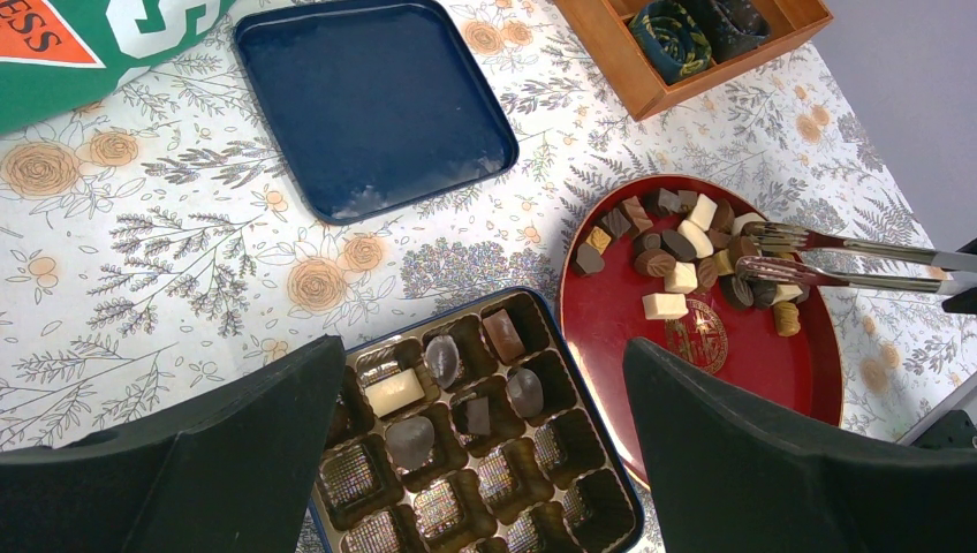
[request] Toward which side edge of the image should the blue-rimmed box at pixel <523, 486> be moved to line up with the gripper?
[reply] left
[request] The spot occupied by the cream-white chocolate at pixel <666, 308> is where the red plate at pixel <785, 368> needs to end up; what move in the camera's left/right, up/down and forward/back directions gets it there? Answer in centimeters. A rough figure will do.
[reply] left: 13 centimetres, up: 6 centimetres, back: 5 centimetres
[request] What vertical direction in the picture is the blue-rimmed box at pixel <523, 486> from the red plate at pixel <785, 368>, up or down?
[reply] down
